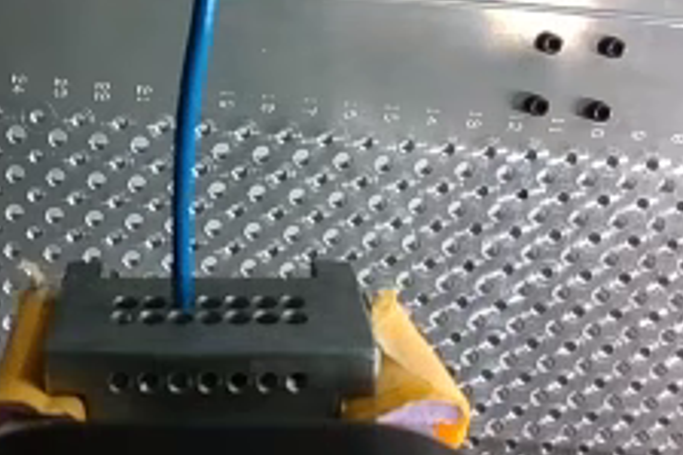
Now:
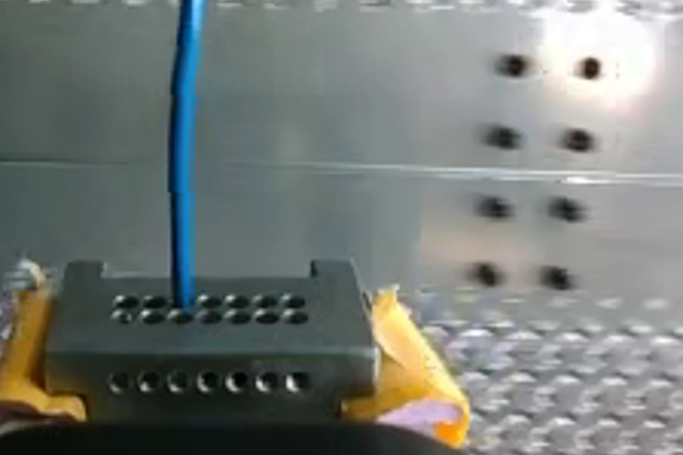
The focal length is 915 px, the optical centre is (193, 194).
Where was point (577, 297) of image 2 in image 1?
[611, 129]
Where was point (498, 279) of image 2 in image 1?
[542, 108]
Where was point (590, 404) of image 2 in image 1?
[613, 228]
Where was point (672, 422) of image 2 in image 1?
[681, 248]
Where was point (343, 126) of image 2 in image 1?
out of view
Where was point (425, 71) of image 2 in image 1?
out of view
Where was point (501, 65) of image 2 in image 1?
out of view
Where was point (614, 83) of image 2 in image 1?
out of view
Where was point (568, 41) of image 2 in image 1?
out of view
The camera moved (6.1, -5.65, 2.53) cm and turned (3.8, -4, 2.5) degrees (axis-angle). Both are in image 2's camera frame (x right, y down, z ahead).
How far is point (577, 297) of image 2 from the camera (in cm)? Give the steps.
Same point in image 1: (611, 129)
Lens distortion: small
Corrected for the turn = (611, 129) rotated by (-3.8, 4, -2.5) degrees = (687, 168)
Disparity in y = 168 - 297 = -129 px
Pixels from centre = 168 - 194 = -26 px
Depth = (focal length × move down - pixels from centre × move ahead) / disparity = (915 × (-5.65) - (-26) × 2.53) / (-129) = (-5169.75 - (-65.78)) / (-129) = -5103.97 / (-129) = 39.6 cm
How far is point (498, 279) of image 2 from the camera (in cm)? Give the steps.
Same point in image 1: (542, 108)
Lens distortion: small
Corrected for the turn = (542, 108) rotated by (-3.8, 4, -2.5) degrees = (613, 150)
Disparity in y = 150 - 279 = -129 px
Pixels from centre = 150 - 194 = -44 px
Depth = (focal length × move down - pixels from centre × move ahead) / disparity = (915 × (-5.65) - (-44) × 2.53) / (-129) = (-5169.75 - (-111.32)) / (-129) = -5058.43 / (-129) = 39.2 cm
